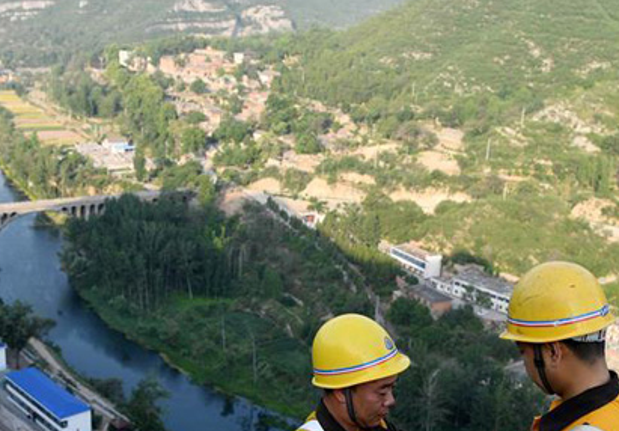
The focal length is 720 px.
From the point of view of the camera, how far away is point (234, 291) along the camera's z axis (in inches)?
1083

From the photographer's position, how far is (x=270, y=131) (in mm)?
46079

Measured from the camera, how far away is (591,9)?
52953 millimetres

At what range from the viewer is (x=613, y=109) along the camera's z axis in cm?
3929

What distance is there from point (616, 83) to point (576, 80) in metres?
3.97

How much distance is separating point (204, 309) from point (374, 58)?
3362 cm

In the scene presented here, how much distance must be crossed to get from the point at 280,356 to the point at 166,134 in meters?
26.9

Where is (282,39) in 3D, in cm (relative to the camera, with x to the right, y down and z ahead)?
(-266, -1600, 6822)

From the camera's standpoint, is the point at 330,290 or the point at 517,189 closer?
the point at 330,290

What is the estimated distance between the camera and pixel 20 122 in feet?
180

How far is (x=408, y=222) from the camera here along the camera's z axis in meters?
30.5

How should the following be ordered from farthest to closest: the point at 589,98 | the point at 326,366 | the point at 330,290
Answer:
the point at 589,98 → the point at 330,290 → the point at 326,366

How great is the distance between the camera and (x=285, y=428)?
1931cm

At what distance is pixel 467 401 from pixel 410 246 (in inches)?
478

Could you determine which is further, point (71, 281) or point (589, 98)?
point (589, 98)

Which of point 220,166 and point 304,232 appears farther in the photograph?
point 220,166

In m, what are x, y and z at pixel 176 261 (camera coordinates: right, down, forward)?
(-5.11, 1.76, 27.32)

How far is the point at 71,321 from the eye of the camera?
25.6m

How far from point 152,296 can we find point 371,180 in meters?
14.2

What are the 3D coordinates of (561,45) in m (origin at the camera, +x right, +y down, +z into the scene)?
(15.98, -10.73, 49.85)

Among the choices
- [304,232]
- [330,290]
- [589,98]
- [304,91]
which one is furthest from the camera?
[304,91]

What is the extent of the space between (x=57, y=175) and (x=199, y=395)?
23.2 meters

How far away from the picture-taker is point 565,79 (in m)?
46.6
